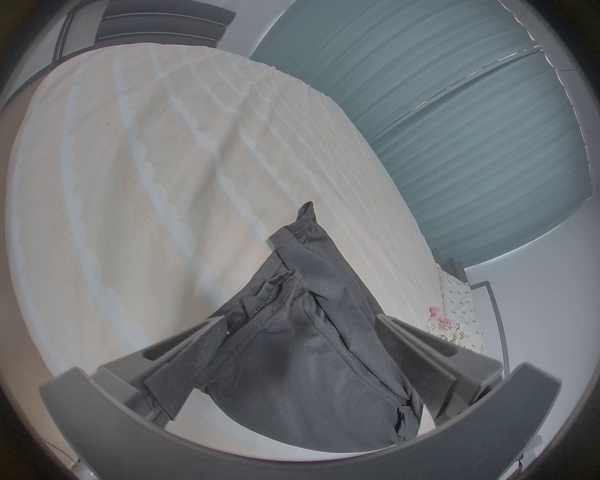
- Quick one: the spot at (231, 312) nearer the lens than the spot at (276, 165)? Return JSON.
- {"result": true}
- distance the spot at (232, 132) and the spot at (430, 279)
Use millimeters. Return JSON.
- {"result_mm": 1090}
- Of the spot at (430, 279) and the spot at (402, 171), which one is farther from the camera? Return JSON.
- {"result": "spot at (402, 171)"}
